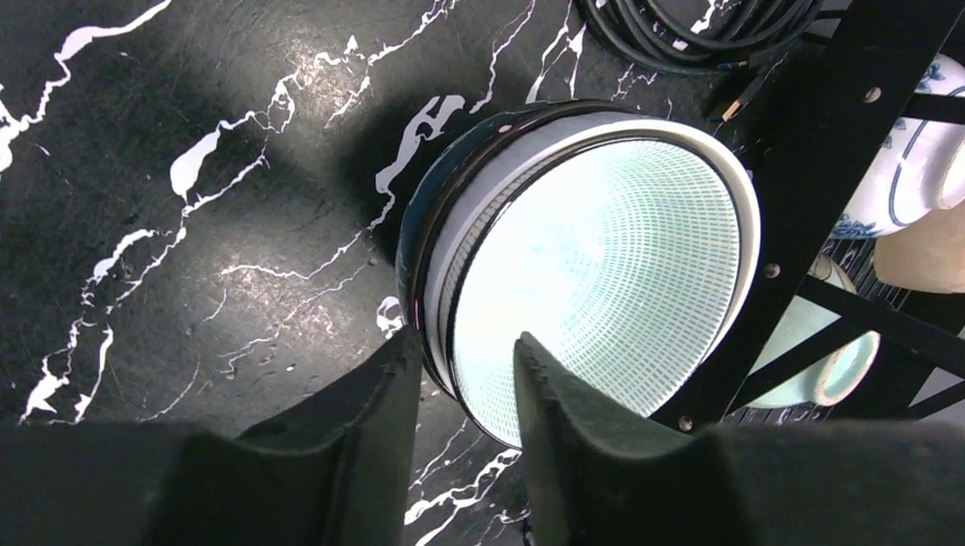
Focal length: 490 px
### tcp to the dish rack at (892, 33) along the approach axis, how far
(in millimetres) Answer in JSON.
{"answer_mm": 161}

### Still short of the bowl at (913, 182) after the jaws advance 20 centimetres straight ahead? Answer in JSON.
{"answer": false}

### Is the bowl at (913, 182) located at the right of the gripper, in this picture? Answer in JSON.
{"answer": true}

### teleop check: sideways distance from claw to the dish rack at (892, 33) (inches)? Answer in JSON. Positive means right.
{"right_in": 8.1}

